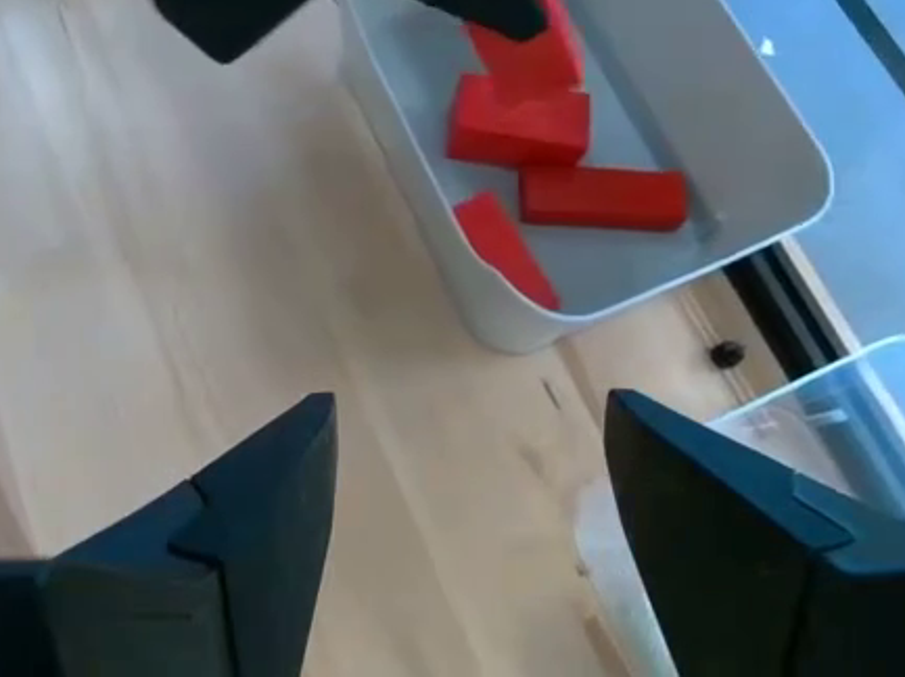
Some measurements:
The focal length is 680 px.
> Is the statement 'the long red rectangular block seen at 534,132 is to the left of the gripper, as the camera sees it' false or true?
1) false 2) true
1) false
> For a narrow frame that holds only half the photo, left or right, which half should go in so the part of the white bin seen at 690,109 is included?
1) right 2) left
1) right
